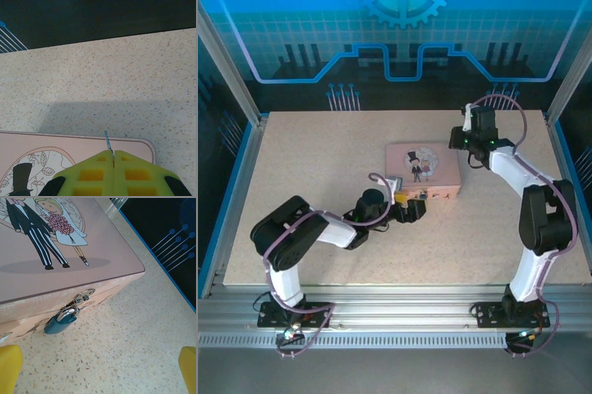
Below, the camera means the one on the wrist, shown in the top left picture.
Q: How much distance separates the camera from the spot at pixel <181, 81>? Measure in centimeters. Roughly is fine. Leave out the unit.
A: 26
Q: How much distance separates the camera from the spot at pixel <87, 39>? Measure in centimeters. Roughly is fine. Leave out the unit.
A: 38
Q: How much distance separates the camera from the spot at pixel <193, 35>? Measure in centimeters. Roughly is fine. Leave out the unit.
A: 29
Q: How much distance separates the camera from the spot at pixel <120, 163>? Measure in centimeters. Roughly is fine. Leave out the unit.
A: 7
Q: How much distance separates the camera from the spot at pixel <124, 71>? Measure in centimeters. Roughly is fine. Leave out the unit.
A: 31
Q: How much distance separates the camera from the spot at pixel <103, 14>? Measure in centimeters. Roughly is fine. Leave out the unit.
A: 31
